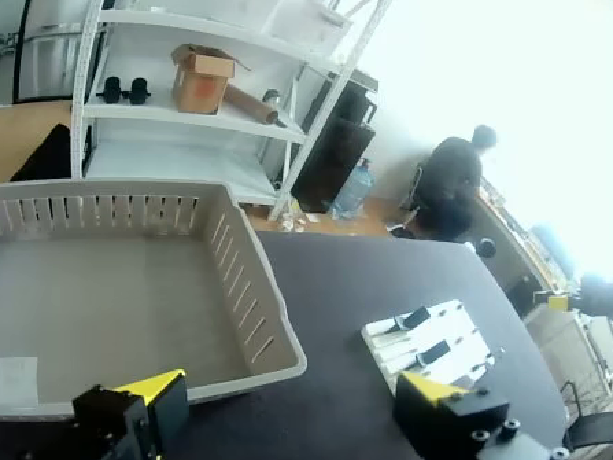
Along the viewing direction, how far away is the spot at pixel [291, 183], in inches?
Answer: 64 in
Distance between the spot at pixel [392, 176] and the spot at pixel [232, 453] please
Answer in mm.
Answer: 2765 mm
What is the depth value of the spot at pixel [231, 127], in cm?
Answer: 121 cm
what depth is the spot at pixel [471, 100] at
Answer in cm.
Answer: 230 cm
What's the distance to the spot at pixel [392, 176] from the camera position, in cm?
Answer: 270 cm
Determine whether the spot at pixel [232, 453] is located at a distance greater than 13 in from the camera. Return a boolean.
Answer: false
